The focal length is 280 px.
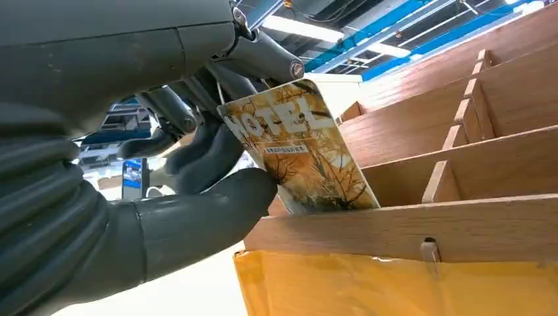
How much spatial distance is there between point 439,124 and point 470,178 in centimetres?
7.0

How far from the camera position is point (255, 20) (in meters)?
2.907

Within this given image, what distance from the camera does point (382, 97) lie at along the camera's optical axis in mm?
245

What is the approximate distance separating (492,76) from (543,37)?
0.053m

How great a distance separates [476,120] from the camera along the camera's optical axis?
0.462ft

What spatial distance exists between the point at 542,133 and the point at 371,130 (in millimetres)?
111

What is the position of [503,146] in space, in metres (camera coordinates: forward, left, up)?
(0.099, -0.077, 0.006)

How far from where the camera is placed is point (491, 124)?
0.155m

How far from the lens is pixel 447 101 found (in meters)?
0.164

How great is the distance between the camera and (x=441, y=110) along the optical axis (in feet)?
0.547

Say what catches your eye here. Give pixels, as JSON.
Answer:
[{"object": "yellow-brown card", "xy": [299, 148]}, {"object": "wooden divided box", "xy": [460, 224]}]

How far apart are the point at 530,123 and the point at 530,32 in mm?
65

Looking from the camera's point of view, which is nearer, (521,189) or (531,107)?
(521,189)

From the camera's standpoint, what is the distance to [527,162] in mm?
96

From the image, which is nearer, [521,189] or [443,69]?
[521,189]

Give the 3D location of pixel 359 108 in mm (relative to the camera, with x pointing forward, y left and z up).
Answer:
(257, -67, 50)

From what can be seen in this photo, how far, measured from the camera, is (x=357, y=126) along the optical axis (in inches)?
8.09

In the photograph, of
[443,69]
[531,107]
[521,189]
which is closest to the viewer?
[521,189]
